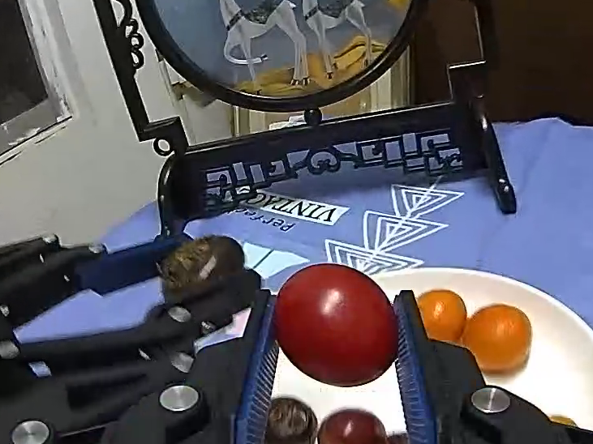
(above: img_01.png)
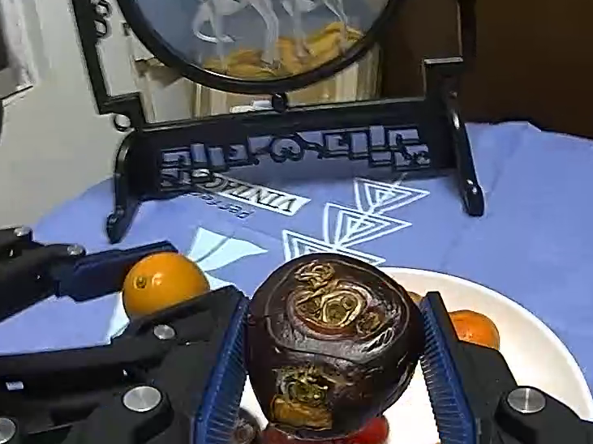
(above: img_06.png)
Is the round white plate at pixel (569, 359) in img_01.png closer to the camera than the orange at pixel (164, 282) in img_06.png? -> Nope.
